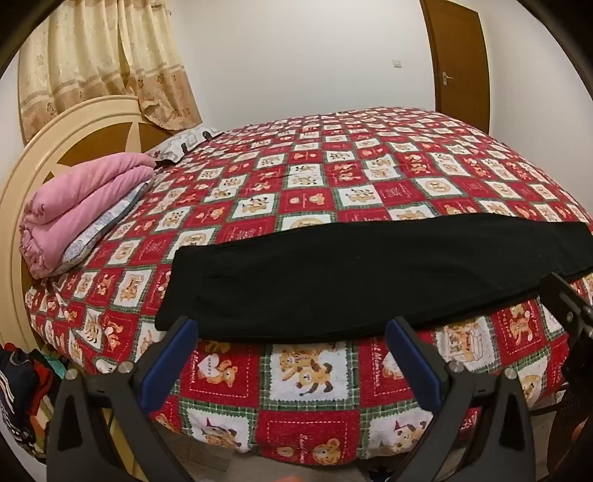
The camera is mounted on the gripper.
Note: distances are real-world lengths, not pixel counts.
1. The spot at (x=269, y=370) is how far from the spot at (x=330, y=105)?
The actual distance between the spot at (x=330, y=105) and the spot at (x=269, y=370) is close to 2404 millimeters.
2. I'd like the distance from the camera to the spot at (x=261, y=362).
The camera sees the spot at (x=261, y=362) at a depth of 207 millimeters.
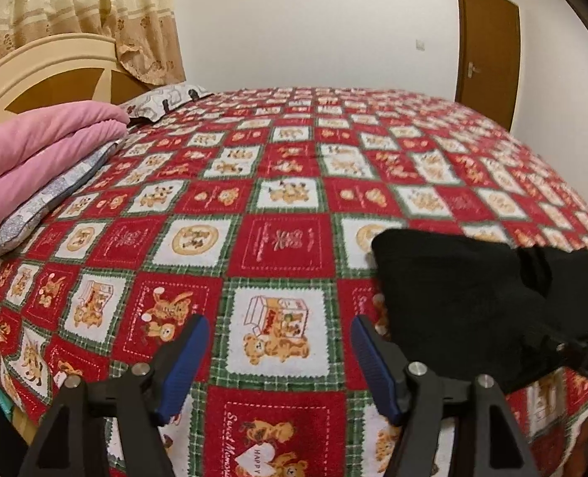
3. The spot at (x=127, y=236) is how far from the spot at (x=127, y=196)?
The actual distance between the spot at (x=127, y=196) and the spot at (x=127, y=236) is close to 118 millimeters.
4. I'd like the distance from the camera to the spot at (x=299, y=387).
The camera sees the spot at (x=299, y=387) at a depth of 154 millimeters.
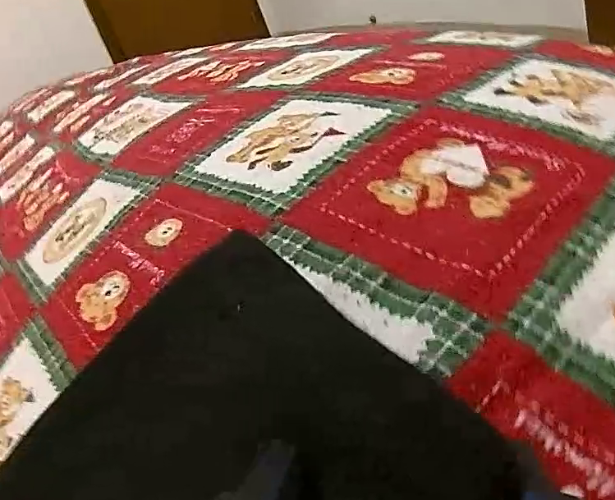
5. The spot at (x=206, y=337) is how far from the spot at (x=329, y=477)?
The actual distance between the spot at (x=329, y=477) and the spot at (x=206, y=337) is close to 56 millimeters.
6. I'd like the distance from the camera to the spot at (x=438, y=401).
The camera sees the spot at (x=438, y=401) at a depth of 107 millimeters.
